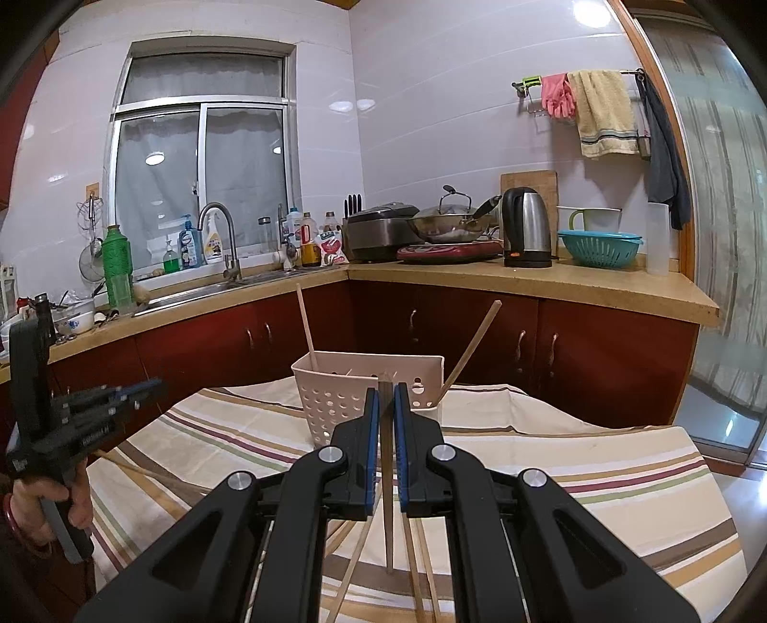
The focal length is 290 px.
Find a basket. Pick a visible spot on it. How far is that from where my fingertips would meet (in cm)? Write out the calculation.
Where the fingertips would meet: at (387, 404), depth ≈ 12.9 cm
Basket: at (334, 392), depth ≈ 33.6 cm
Ahead = object depth − fingertip depth = 33.6 − 12.9 = 20.7 cm
Right of the fingertips ≈ -6.1 cm
Down from the fingertips ≈ 4.5 cm
Distance = √(ahead² + right² + down²) = √(20.7² + (-6.1)² + 4.5²) = 22.0 cm
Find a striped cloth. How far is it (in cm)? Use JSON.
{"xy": [613, 466], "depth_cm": 27.0}
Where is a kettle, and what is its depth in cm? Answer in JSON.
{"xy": [523, 208], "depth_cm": 68.2}
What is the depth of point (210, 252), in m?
1.234
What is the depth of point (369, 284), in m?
1.010
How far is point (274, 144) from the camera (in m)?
1.472
